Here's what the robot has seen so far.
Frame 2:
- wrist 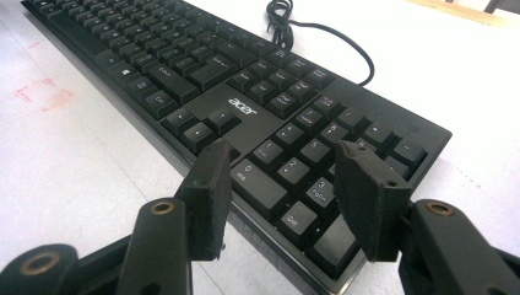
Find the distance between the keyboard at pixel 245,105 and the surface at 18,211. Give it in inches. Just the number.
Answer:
5.7
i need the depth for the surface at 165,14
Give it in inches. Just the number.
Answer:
10.5
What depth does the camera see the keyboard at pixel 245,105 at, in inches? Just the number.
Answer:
7.2
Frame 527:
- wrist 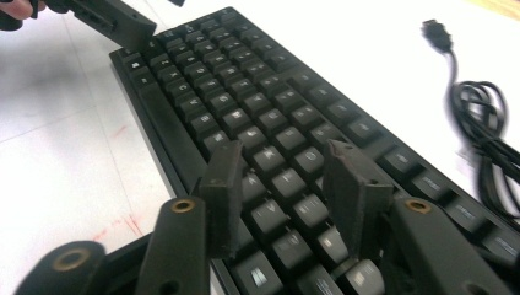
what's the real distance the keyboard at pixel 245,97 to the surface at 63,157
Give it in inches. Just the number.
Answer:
5.3
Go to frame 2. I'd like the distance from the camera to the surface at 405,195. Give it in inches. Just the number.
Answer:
2.8
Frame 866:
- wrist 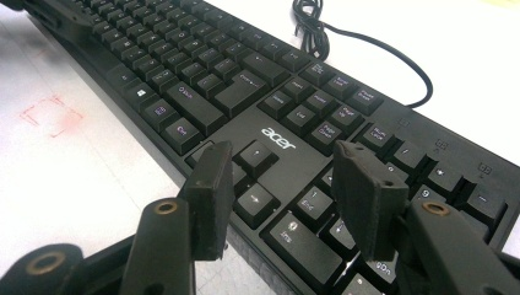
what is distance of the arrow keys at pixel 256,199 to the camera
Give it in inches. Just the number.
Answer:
5.1
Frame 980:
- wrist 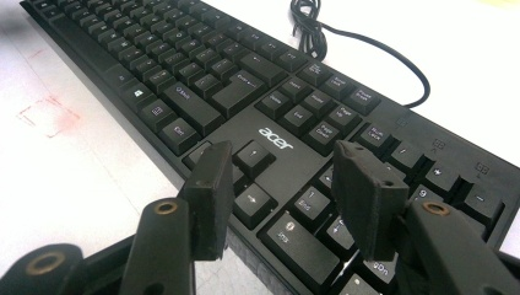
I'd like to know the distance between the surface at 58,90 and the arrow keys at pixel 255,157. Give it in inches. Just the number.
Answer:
7.1
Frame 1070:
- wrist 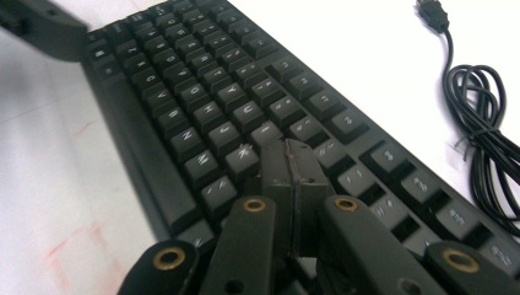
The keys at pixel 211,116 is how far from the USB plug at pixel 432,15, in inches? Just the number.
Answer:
8.2
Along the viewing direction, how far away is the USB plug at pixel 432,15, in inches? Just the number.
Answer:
8.8
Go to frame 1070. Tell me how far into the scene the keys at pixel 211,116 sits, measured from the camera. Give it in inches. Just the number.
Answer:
6.0
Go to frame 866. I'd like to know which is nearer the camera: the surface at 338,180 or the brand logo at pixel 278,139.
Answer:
surface at 338,180
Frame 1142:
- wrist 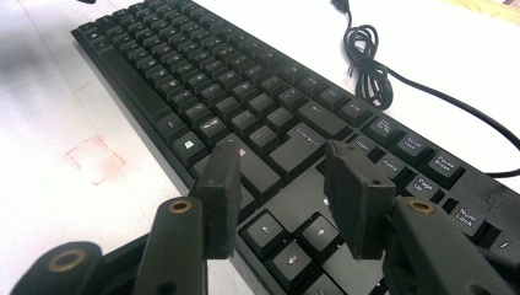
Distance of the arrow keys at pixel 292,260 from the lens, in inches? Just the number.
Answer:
4.8
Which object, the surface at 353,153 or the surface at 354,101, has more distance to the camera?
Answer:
surface at 354,101
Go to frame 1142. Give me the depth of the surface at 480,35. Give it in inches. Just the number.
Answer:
10.6
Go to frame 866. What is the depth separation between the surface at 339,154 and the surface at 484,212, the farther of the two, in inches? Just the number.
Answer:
1.2
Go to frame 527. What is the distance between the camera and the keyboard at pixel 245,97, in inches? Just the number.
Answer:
7.3
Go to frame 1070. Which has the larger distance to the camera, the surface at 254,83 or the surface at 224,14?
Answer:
surface at 224,14
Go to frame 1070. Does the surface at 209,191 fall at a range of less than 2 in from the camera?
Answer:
No
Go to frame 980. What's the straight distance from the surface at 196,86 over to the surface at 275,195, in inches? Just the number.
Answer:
3.6
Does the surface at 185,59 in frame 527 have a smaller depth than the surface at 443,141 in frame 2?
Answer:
No
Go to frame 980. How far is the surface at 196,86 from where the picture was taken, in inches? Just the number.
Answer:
7.0
